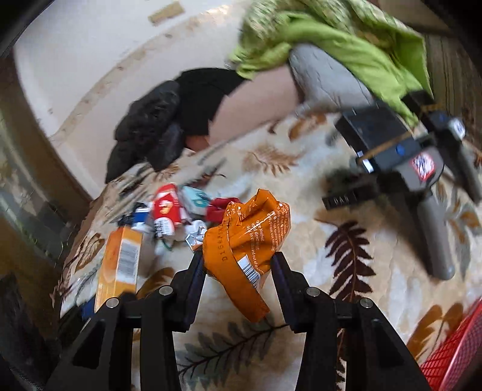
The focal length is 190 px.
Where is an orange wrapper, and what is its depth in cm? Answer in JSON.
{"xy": [238, 249], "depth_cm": 10.1}
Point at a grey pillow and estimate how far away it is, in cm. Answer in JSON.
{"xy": [330, 88], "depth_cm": 40.0}
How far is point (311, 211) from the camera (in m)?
0.253
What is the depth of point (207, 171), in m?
0.473
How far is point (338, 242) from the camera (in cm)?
19.8
